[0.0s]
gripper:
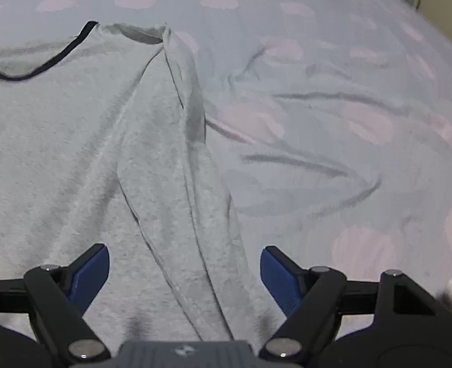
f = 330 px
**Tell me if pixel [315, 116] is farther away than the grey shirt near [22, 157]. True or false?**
True.

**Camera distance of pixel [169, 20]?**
Approx. 404 mm.

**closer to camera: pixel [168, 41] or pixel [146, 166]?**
Pixel [146, 166].

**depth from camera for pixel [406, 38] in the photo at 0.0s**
Approx. 532 mm.

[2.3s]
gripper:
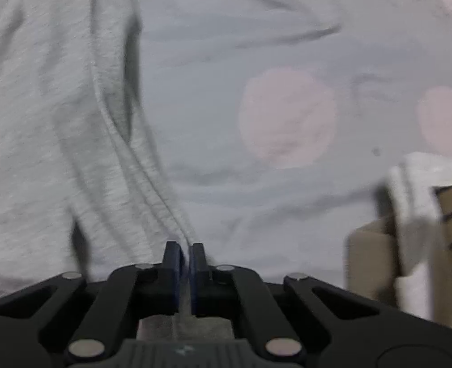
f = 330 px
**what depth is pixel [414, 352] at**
Approx. 54 mm.

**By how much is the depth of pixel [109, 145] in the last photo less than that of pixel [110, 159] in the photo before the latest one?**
73 mm.

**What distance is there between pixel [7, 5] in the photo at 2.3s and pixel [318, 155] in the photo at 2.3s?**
Approx. 274 mm.

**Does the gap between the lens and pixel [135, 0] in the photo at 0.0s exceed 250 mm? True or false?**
True.

